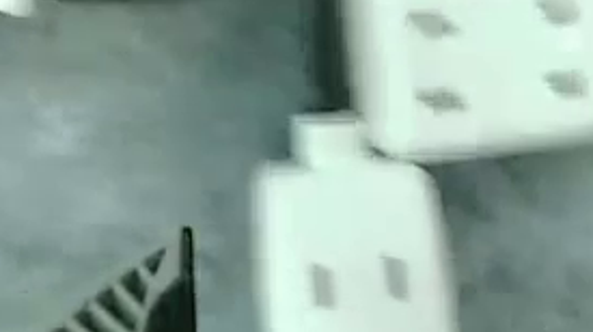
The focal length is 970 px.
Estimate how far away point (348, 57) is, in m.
0.174
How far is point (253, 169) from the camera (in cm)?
17.3
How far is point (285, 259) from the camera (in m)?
0.156
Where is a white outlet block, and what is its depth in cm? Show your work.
Location: (354, 279)
Edge pixels: (259, 304), (451, 283)
Span in pixels = sqrt((451 - 259)^2 + (304 - 283)^2) = 193 px
True span ≈ 3.1 cm
Distance from the camera = focal length * true span / span in pixels = 970 * 3.1 / 193 = 15.6 cm
